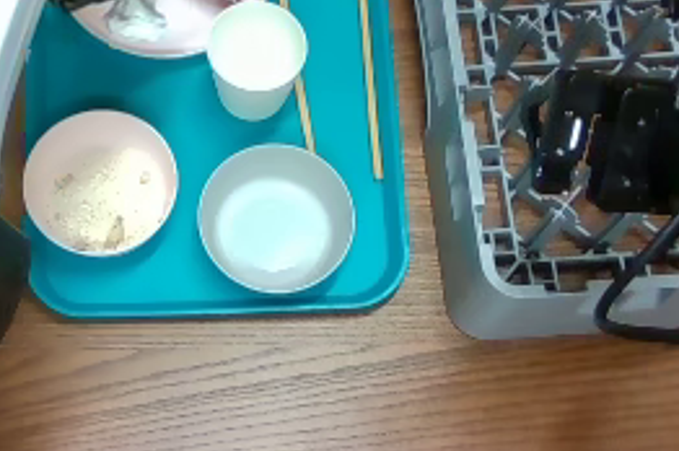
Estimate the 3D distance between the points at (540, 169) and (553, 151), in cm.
1.4
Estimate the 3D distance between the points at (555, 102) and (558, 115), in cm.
0.7
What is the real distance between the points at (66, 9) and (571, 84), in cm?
31.9
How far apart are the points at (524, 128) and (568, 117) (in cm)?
6.8
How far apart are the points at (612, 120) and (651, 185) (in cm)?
4.2
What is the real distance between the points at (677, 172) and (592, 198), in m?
0.05
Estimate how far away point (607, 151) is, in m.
0.60
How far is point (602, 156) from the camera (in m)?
0.60
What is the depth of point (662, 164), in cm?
59.0
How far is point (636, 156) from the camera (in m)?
0.60
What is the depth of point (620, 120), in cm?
59.5
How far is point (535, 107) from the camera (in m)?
0.66
